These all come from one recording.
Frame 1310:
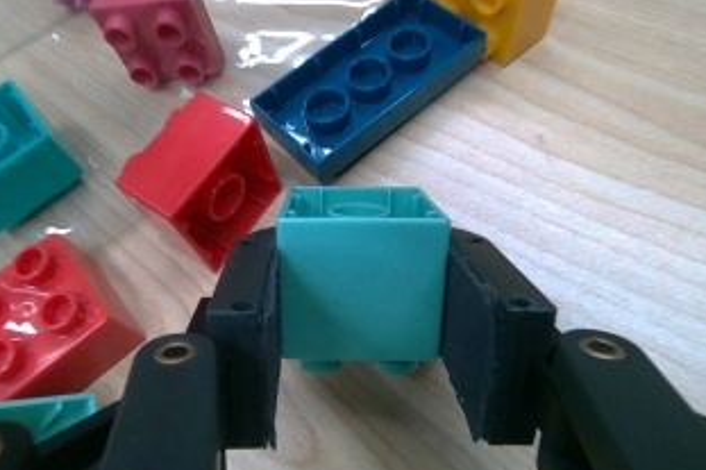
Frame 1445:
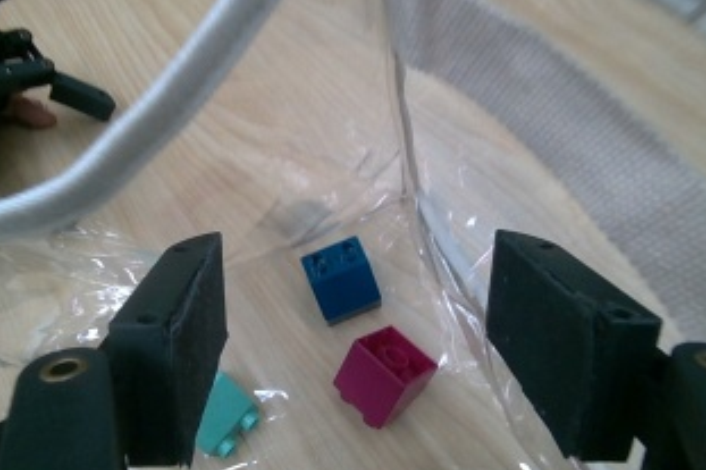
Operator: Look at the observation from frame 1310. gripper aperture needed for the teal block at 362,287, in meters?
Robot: Around 0.03 metres.
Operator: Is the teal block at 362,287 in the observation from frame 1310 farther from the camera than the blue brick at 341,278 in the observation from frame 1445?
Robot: No.
